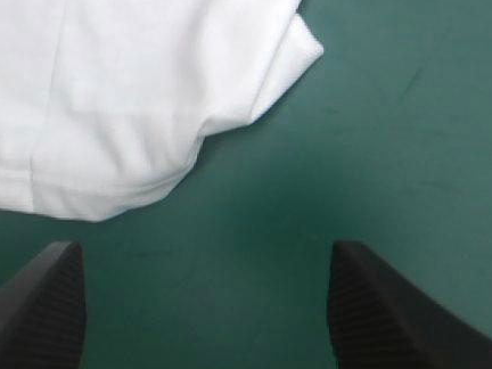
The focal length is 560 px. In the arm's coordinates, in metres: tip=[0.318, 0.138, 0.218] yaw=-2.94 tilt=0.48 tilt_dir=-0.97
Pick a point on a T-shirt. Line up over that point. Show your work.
T-shirt: pixel (43, 46)
Where the gripper would land: (256, 229)
Gap right in the image ~ -0.103 m
Gap up in the image ~ 0.085 m
Image right, in the arm's axes = (cos(yaw), sin(yaw)) = (cos(-2.94), sin(-2.94)) = (-0.980, -0.200)
Image up, in the arm's axes = (-sin(yaw), cos(yaw)) = (0.200, -0.980)
Move = gap right * image right + gap up * image up = -0.103 * (-0.980, -0.200) + 0.085 * (0.200, -0.980) = (0.118, -0.063) m
New position = tip + move = (0.318, 0.138) + (0.118, -0.063) = (0.436, 0.075) m
Length of the move = sqrt(0.118**2 + (-0.063)**2) = 0.134 m
Lined up to begin with (within 0.02 m)? 0.134 >= 0.02, so no
